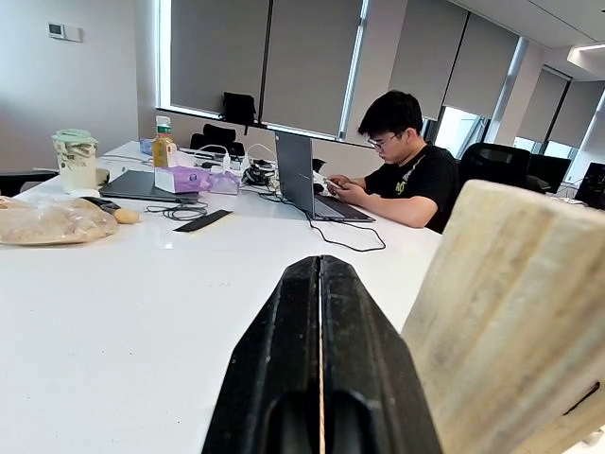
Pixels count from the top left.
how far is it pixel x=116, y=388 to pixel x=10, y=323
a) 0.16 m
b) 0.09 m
a)
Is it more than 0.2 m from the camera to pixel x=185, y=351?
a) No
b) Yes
b)
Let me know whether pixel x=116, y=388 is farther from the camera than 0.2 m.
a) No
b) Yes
b)
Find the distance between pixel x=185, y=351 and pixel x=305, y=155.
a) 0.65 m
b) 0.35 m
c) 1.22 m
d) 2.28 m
a)
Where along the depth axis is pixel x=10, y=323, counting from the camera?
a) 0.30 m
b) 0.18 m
a)
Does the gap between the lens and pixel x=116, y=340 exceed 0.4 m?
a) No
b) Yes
a)
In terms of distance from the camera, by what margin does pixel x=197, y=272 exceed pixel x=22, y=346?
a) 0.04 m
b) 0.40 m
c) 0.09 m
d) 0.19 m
d)
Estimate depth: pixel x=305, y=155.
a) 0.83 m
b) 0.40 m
a)
